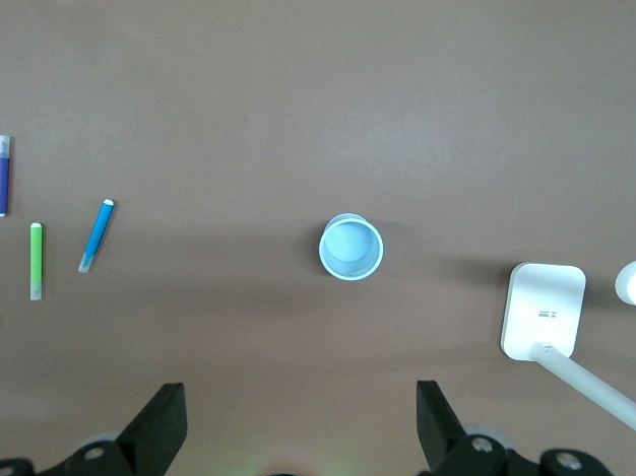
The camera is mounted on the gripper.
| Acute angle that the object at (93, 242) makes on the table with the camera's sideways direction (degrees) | 63° |
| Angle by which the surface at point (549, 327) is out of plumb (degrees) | 88° |
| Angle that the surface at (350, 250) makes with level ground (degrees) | 2° |
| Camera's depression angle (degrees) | 82° |
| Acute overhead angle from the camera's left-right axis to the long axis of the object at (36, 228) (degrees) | 84° |
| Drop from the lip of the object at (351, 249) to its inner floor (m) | 0.091 m |
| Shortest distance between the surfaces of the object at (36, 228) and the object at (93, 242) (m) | 0.061 m |
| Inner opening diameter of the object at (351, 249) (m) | 0.082 m |
